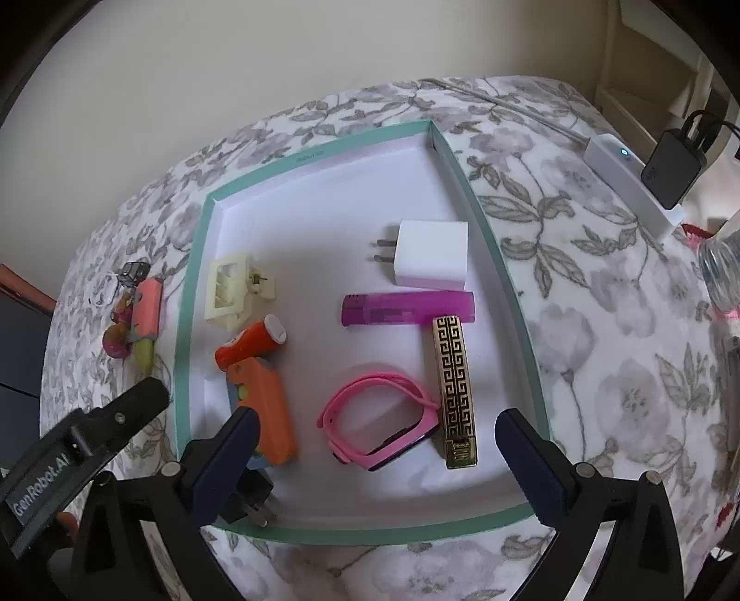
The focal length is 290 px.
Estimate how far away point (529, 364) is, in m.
0.13
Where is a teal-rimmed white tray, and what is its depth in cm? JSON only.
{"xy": [185, 324], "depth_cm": 18.9}
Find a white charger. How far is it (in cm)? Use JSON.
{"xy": [433, 254], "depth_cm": 15.5}
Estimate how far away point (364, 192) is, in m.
0.22
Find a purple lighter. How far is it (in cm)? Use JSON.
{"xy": [407, 309], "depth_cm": 16.5}
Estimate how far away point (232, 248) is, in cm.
23.2
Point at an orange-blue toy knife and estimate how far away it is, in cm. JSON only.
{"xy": [266, 407], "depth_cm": 15.4}
